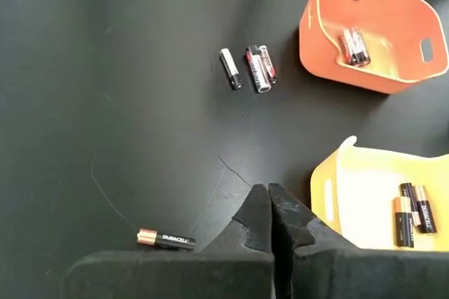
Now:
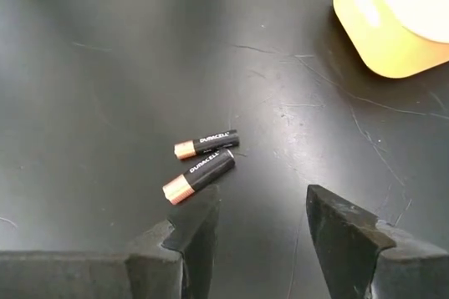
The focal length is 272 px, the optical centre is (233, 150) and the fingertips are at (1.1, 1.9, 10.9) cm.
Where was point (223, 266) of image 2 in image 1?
out of view
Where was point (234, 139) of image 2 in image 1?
[191, 246]
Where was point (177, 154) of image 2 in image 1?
[138, 237]
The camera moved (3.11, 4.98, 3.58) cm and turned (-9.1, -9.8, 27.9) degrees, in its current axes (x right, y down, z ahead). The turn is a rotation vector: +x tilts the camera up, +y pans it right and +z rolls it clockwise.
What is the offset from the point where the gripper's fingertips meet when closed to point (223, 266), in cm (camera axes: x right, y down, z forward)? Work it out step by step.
Match in image 1: out of view, so can't triangulate
Depth by eye ≈ 17.2 cm
Right of the camera = (x − centre x) × depth / focal length = (223 − 233) × 17.2 / 272 = -0.6 cm
Down from the camera = (y − centre y) × depth / focal length = (266 − 150) × 17.2 / 272 = 7.3 cm
Offset = (right, down, depth) − fingertips = (-0.6, 7.3, 17.2) − (1.1, 1.9, 10.9) = (-1.7, 5.4, 6.3) cm
Would closing now pinch that exact spot? no
